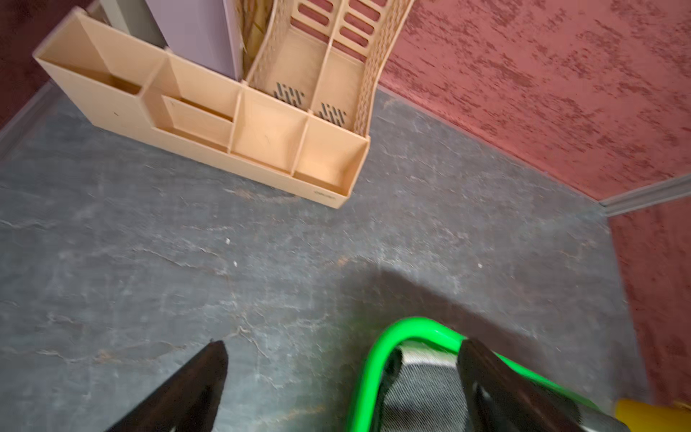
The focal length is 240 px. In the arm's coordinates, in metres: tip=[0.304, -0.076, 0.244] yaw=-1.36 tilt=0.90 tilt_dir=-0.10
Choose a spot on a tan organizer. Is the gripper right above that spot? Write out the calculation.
Tan organizer: pixel (250, 128)
Spot straight below the gripper: (274, 327)
Error right in the image ≈ -0.062 m
Error up in the image ≈ 0.237 m
Image right, in the arm's axes = (cos(yaw), sin(yaw)) = (cos(-1.36), sin(-1.36)) = (0.209, -0.978)
Image up, in the arm's axes = (-sin(yaw), cos(yaw)) = (0.978, 0.209)
Move = error right * image right + error up * image up = -0.062 * (0.209, -0.978) + 0.237 * (0.978, 0.209) = (0.219, 0.110) m
Goal = tip + move = (0.304, -0.076) + (0.219, 0.110) = (0.523, 0.034) m
Length of the move = sqrt(0.219^2 + 0.110^2) = 0.245 m
Lined up (within 0.02 m)? 0.245 >= 0.02, so no
